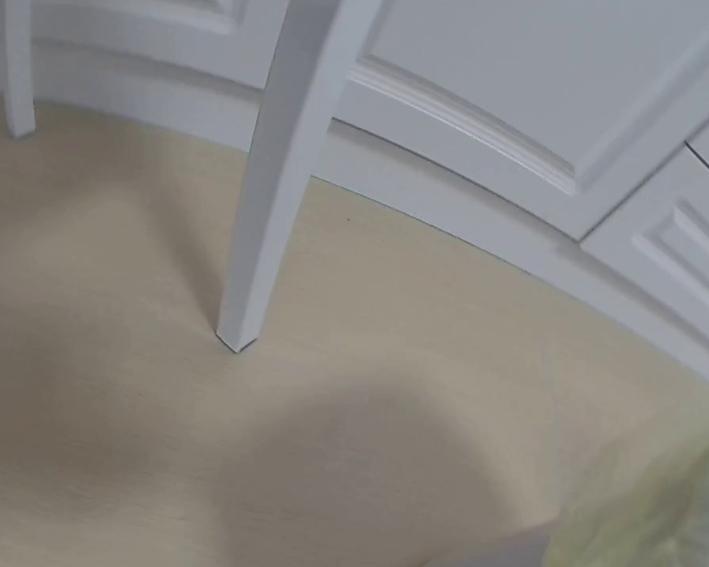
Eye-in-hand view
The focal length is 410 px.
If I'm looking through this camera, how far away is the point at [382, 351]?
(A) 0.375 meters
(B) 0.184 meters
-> A
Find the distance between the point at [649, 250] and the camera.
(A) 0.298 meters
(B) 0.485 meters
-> B
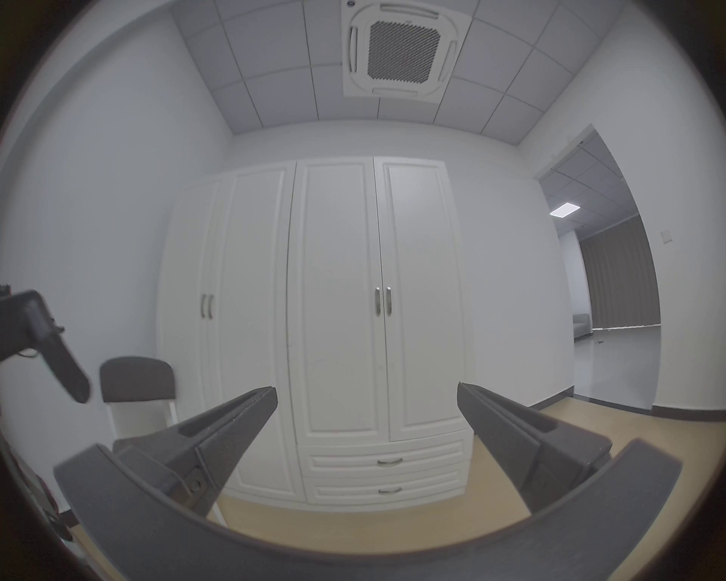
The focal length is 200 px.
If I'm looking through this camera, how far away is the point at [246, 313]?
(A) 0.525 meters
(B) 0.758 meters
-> B
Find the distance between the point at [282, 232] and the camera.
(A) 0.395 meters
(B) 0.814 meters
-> B
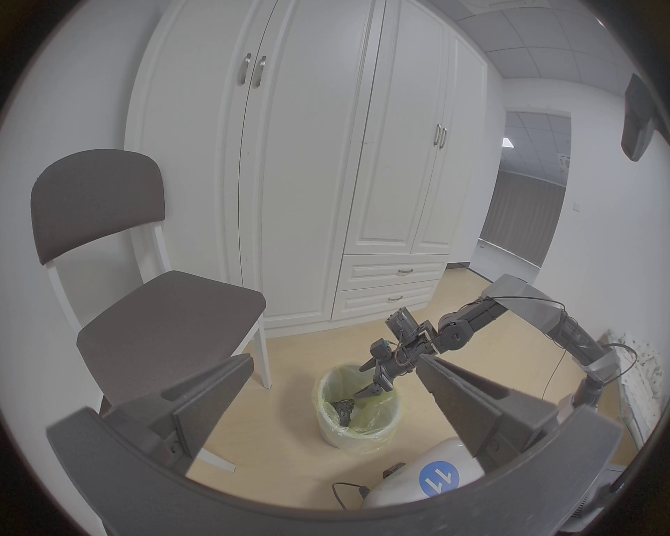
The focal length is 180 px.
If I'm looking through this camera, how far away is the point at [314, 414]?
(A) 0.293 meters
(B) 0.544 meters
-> B
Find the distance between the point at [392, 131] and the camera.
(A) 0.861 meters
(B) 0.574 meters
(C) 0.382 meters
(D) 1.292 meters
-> B
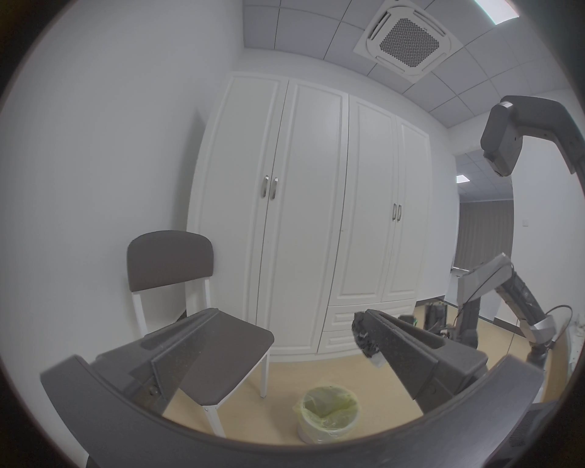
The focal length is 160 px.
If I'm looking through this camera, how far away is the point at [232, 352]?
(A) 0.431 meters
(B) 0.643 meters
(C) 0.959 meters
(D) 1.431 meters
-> A
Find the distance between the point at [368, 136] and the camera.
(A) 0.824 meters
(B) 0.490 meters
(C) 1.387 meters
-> A
